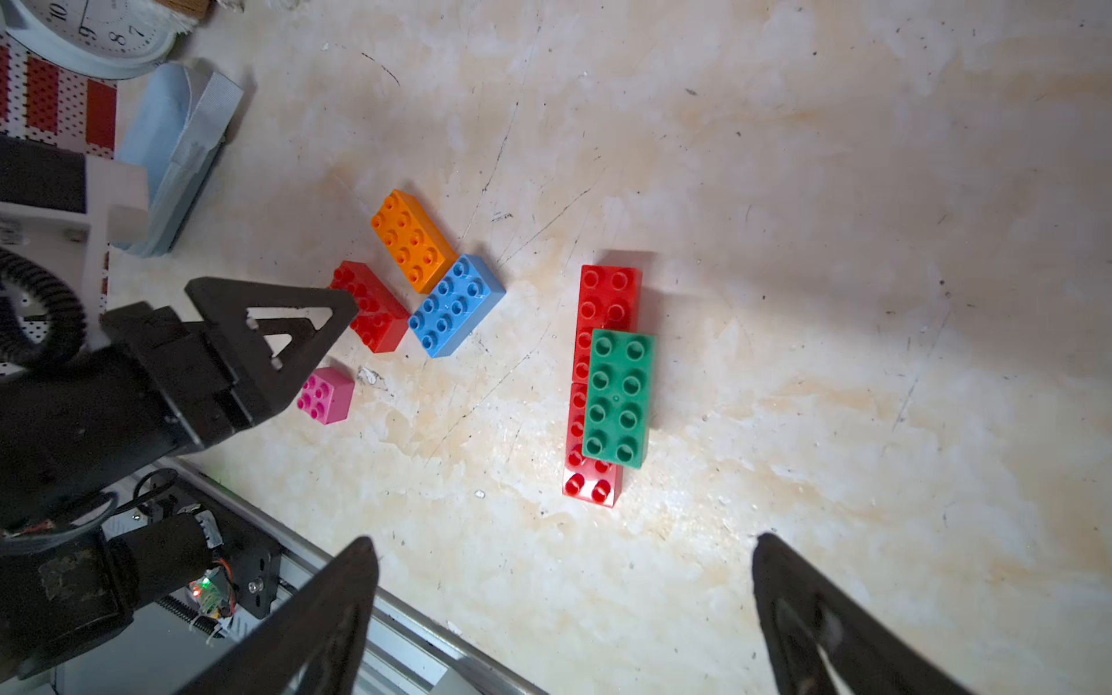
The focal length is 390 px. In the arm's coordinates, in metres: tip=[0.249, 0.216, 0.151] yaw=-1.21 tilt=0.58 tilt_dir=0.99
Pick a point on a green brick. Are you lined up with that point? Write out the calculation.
Green brick: pixel (619, 397)
Spot straight below the gripper: (639, 449)
Gap right in the image ≈ -0.010 m
Gap up in the image ≈ 0.025 m
Image right, in the arm's axes = (cos(yaw), sin(yaw)) = (cos(-1.21), sin(-1.21)) = (0.353, -0.936)
Image up, in the arm's axes = (-sin(yaw), cos(yaw)) = (0.936, 0.353)
Move = gap right * image right + gap up * image up = -0.010 * (0.353, -0.936) + 0.025 * (0.936, 0.353) = (0.020, 0.018) m
Target = tip + move = (0.249, 0.216) + (0.020, 0.018) = (0.269, 0.234) m
Distance to move = sqrt(0.020^2 + 0.018^2) = 0.027 m
Lined up (within 0.02 m)? 0.027 >= 0.02, so no
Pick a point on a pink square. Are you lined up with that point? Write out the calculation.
Pink square: pixel (324, 395)
Spot straight below the gripper: (639, 449)
Gap right in the image ≈ -0.246 m
Gap up in the image ≈ 0.011 m
Image right, in the arm's axes = (cos(yaw), sin(yaw)) = (cos(-1.21), sin(-1.21)) = (0.353, -0.936)
Image up, in the arm's axes = (-sin(yaw), cos(yaw)) = (0.936, 0.353)
Move = gap right * image right + gap up * image up = -0.246 * (0.353, -0.936) + 0.011 * (0.936, 0.353) = (-0.077, 0.234) m
Target = tip + move = (0.249, 0.216) + (-0.077, 0.234) = (0.172, 0.450) m
Distance to move = sqrt((-0.077)^2 + 0.234^2) = 0.246 m
Lined up (within 0.02 m)? 0.246 >= 0.02, so no
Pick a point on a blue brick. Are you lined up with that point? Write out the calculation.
Blue brick: pixel (457, 303)
Spot straight below the gripper: (639, 449)
Gap right in the image ≈ -0.121 m
Gap up in the image ≈ 0.073 m
Image right, in the arm's axes = (cos(yaw), sin(yaw)) = (cos(-1.21), sin(-1.21)) = (0.353, -0.936)
Image up, in the arm's axes = (-sin(yaw), cos(yaw)) = (0.936, 0.353)
Move = gap right * image right + gap up * image up = -0.121 * (0.353, -0.936) + 0.073 * (0.936, 0.353) = (0.026, 0.139) m
Target = tip + move = (0.249, 0.216) + (0.026, 0.139) = (0.275, 0.355) m
Distance to move = sqrt(0.026^2 + 0.139^2) = 0.141 m
Lined up (within 0.02 m)? 0.141 >= 0.02, so no
